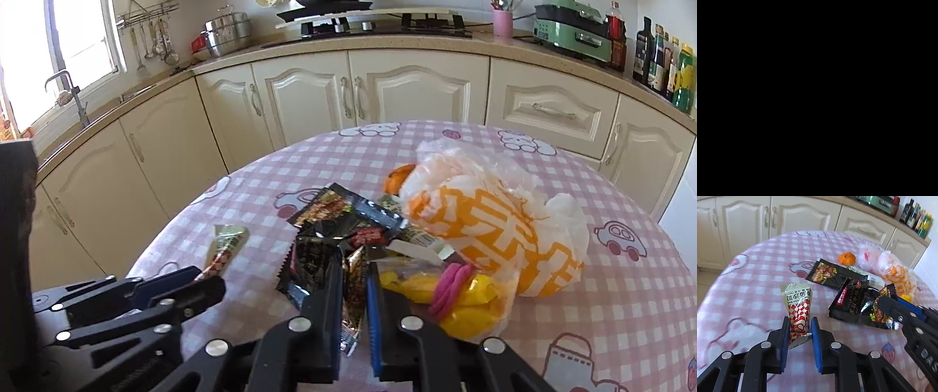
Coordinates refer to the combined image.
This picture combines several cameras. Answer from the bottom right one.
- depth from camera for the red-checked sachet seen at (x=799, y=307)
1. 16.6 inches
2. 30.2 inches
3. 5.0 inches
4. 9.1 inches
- 3
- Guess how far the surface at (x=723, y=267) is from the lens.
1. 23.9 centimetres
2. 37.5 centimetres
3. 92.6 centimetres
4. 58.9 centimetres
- 3
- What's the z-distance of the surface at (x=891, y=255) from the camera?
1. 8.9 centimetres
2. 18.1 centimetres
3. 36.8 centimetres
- 2
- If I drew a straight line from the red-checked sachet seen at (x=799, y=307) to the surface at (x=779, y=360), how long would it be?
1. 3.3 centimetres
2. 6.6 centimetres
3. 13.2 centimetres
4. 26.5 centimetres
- 2
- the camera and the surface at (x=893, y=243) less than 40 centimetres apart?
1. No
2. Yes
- 1
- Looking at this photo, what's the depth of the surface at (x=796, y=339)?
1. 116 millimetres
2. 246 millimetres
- 1
